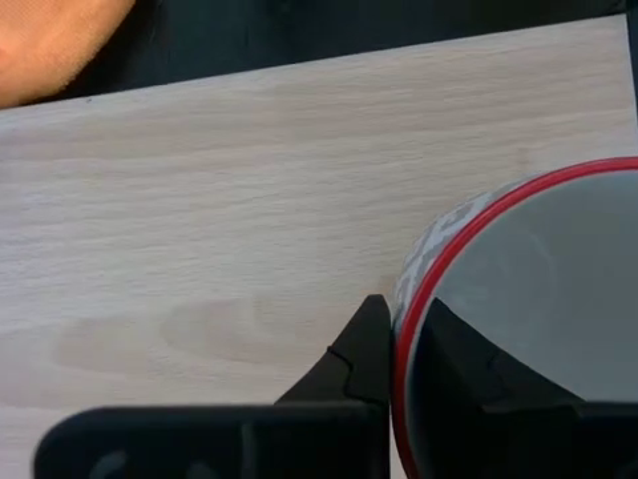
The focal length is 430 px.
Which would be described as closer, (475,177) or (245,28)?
(475,177)

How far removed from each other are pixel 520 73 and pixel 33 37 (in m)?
0.213

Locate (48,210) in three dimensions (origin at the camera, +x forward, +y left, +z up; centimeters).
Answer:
(19.0, 11.2, 1.2)

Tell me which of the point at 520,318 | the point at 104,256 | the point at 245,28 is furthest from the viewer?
the point at 245,28

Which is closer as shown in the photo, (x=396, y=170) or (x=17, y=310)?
(x=396, y=170)

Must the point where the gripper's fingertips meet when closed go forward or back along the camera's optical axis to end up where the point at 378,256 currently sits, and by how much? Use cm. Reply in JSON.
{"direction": "forward", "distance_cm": 6.5}

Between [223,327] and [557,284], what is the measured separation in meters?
0.128

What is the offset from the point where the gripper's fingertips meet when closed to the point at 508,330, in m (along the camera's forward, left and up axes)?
(0.023, -0.039, -0.009)

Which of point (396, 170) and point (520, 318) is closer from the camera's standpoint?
point (520, 318)

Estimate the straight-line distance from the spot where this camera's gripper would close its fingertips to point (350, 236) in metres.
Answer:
0.070

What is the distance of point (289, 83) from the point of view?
0.572ft

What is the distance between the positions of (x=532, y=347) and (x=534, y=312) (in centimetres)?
1.1

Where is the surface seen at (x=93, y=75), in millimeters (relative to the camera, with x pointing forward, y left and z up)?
(222, 110, 80)

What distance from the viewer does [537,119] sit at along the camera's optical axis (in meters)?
0.163

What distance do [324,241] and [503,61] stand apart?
100 millimetres

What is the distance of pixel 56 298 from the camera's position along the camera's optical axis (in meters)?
0.191

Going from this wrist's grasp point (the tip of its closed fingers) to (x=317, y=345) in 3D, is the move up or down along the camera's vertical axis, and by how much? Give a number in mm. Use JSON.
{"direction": "down", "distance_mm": 23}

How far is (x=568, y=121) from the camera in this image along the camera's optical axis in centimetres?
16.2

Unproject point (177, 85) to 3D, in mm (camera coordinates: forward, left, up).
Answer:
(181, 57, 62)

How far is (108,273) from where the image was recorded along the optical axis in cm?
18.8

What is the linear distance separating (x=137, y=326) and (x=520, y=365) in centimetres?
16.2

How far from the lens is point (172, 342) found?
0.185 meters

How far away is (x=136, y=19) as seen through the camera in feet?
0.725

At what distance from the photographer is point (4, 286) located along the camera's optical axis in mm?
194

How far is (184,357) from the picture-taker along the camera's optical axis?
185 mm

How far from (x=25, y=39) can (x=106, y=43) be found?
32mm

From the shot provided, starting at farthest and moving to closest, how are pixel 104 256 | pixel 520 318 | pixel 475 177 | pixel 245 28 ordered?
1. pixel 245 28
2. pixel 104 256
3. pixel 475 177
4. pixel 520 318
